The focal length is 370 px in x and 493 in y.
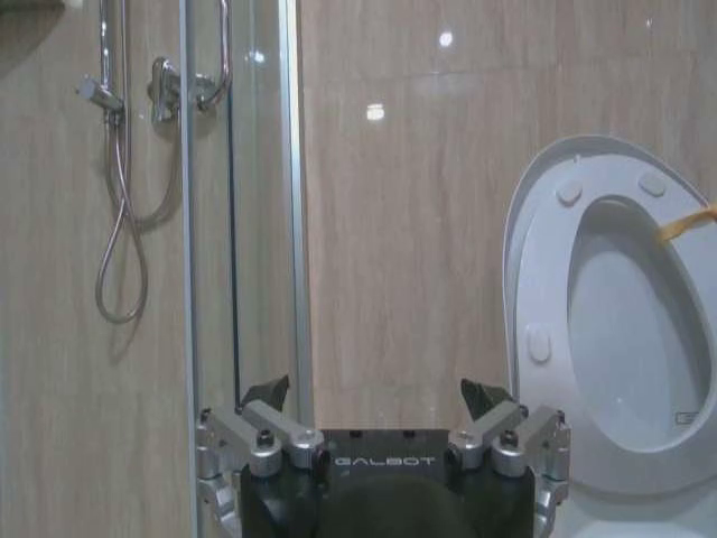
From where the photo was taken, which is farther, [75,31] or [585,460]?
[75,31]

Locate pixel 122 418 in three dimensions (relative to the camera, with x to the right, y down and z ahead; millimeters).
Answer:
(-596, 279, 911)

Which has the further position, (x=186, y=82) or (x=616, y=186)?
(x=616, y=186)

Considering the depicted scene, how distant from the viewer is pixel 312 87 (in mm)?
963

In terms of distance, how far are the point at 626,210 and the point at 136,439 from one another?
3.700 feet

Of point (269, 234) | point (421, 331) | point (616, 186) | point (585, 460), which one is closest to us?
point (585, 460)

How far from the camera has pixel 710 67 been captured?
2.926ft

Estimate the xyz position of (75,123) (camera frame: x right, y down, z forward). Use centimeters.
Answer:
(-75.5, -29.3, 96.4)

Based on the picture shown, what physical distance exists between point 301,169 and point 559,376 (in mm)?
670

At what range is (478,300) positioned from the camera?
0.905 metres

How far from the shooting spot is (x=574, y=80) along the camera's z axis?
3.036 ft

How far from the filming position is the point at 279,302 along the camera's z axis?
0.833 m

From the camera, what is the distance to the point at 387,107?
94.8 cm

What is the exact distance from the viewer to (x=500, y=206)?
3.008 feet

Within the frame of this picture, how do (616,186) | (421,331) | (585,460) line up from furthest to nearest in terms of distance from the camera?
(421,331), (616,186), (585,460)

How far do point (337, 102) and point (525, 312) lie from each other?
632mm

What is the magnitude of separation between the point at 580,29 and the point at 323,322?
877mm

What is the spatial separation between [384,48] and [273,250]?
1.647ft

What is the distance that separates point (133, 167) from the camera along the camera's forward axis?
3.097 ft

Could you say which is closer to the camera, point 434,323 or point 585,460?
point 585,460

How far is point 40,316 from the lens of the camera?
94.1 cm

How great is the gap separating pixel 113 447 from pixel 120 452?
0.020 metres

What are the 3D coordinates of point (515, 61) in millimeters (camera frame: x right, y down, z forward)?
(408, -410, 937)
